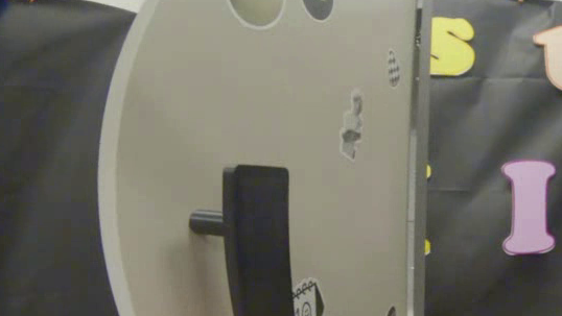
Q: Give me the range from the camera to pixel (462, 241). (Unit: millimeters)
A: 908 millimeters.
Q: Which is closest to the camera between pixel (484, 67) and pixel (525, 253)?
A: Should be pixel (525, 253).
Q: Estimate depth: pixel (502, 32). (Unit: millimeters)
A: Roughly 967 millimeters.
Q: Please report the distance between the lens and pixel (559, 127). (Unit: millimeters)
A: The camera is 826 millimeters from pixel (559, 127).
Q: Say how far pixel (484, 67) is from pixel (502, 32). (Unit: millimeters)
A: ~193 millimeters
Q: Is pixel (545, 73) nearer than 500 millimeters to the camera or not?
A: Nope.
